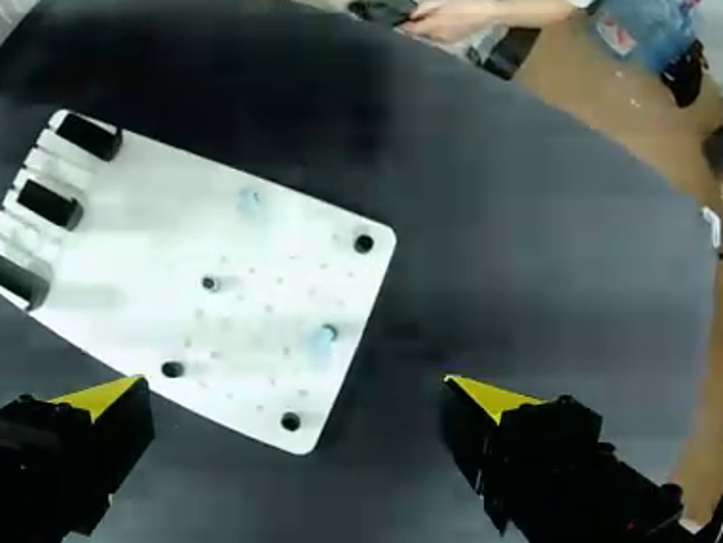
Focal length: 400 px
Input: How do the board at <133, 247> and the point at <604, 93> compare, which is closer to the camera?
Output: The nearer one is the board at <133, 247>.
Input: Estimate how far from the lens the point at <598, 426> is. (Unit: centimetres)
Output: Roughly 7 cm from the viewpoint.
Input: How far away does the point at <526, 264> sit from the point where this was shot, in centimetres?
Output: The point at <526, 264> sits about 29 cm away.
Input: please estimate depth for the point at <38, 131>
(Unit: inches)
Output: The point at <38, 131> sits about 10 in away.
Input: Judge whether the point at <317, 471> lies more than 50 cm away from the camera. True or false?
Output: false
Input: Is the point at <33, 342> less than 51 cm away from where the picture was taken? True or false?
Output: true
